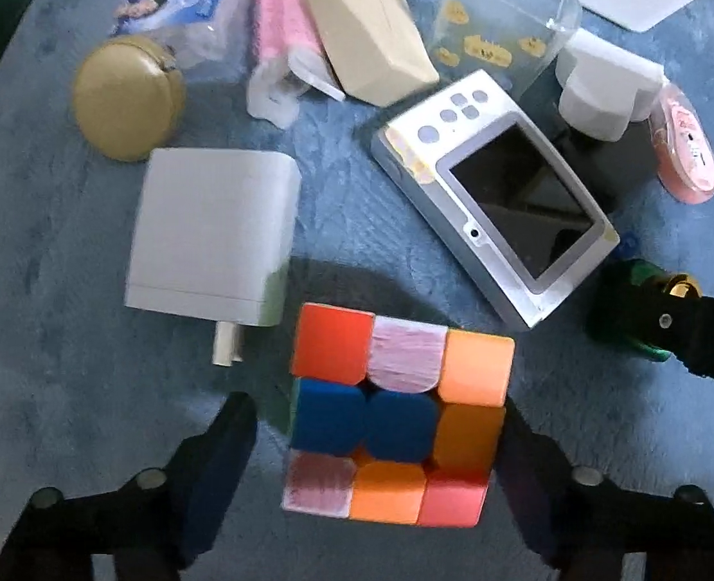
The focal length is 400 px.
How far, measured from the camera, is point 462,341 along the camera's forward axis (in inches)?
3.76

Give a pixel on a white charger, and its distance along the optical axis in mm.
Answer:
[212, 235], 101 mm

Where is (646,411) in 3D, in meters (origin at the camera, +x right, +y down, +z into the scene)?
(0.124, 0.051, 0.130)

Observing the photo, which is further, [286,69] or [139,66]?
[286,69]

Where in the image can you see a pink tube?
(283, 7)

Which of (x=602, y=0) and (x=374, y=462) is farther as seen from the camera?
(x=602, y=0)

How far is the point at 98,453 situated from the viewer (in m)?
0.118

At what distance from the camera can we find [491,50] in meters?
0.116

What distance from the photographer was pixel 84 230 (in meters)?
0.124

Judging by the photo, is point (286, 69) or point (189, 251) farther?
point (286, 69)

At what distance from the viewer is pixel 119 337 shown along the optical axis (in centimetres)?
12.2

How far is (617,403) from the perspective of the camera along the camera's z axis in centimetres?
13.0

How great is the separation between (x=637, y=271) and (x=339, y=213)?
113mm

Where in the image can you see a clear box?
(504, 26)

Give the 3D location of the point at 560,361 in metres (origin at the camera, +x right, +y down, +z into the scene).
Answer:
(0.074, 0.026, 0.129)

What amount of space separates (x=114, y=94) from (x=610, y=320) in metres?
0.189

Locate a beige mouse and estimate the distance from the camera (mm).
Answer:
(367, 38), 110 mm

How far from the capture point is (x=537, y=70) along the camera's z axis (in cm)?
11.5

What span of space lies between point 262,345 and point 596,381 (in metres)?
0.124

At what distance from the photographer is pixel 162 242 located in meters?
0.101

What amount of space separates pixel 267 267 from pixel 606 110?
0.156 metres

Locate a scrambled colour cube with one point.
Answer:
(396, 418)

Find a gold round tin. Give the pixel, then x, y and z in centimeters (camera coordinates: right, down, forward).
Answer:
(128, 100), at (-7.1, -6.0, 9.8)
